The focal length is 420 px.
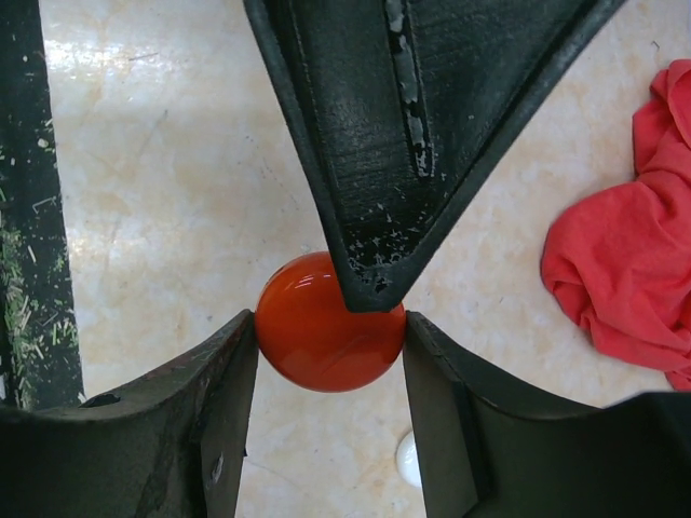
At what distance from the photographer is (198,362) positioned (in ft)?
0.32

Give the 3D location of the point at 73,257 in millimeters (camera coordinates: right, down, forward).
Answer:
(-180, -3, 278)

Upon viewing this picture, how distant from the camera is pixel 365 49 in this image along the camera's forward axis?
3.10 inches

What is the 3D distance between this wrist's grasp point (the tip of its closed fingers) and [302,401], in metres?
0.21

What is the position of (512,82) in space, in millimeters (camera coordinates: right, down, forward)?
(31, -33, 77)

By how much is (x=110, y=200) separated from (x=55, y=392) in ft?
0.43

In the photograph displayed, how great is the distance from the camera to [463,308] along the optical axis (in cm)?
39.8

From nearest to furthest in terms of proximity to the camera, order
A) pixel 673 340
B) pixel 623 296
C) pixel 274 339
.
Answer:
1. pixel 274 339
2. pixel 623 296
3. pixel 673 340

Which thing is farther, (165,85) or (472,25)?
(165,85)

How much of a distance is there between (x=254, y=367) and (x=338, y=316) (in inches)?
1.43

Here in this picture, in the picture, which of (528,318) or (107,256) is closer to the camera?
(107,256)

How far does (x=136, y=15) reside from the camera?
29.3 centimetres

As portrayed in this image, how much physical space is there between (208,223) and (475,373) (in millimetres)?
261

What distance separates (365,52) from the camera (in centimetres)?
7.9

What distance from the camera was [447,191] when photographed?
8.8 centimetres

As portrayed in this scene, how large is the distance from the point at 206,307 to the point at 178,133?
12.8 centimetres

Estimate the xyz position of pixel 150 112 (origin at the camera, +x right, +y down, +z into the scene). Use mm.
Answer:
(-138, -106, 297)

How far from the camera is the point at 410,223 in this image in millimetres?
92

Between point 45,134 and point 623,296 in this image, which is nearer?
point 45,134

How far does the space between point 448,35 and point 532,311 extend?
407 millimetres

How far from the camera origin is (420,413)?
11.9 centimetres

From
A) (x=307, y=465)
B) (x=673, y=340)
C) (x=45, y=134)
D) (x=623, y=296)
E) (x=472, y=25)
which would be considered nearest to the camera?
(x=472, y=25)

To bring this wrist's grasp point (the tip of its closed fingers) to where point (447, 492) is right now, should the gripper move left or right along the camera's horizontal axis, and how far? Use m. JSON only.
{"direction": "right", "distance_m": 0.026}

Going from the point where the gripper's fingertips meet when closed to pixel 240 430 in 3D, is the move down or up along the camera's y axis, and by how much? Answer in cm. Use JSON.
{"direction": "down", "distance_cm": 2.7}

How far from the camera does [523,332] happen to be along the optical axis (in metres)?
0.43

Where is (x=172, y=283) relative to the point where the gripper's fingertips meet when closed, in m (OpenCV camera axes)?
(-0.120, -0.005, 0.153)

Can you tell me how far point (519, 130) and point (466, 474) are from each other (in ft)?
0.21
